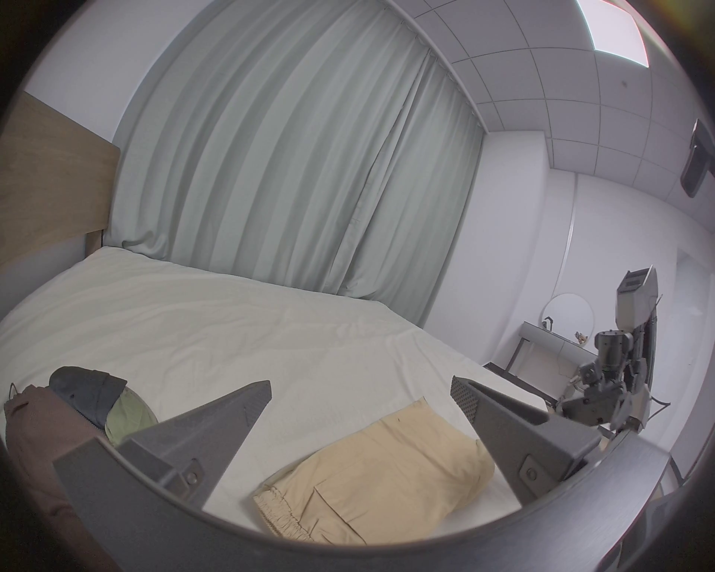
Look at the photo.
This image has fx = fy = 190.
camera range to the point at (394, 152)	4 feet
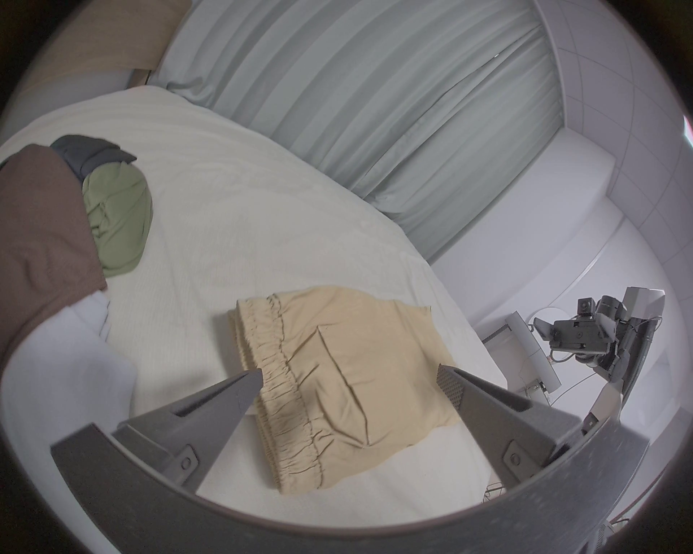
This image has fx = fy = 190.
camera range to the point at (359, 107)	3 feet
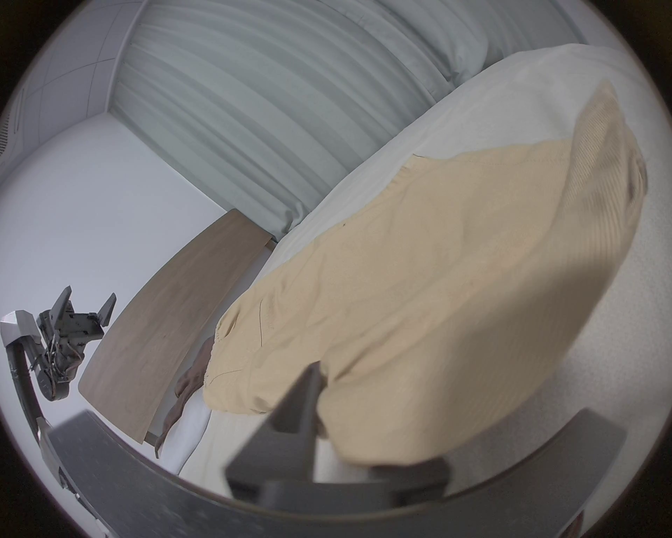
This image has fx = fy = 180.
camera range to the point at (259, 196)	4 feet
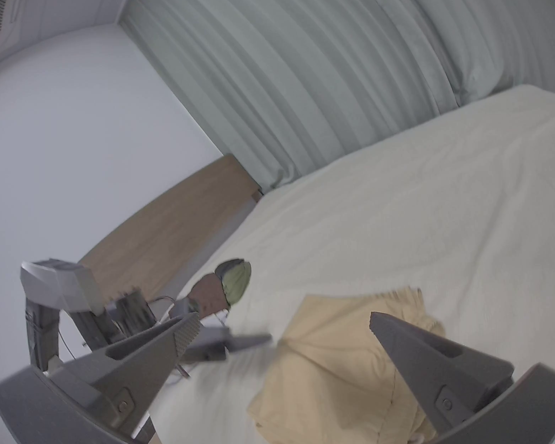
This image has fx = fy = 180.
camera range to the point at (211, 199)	4 feet
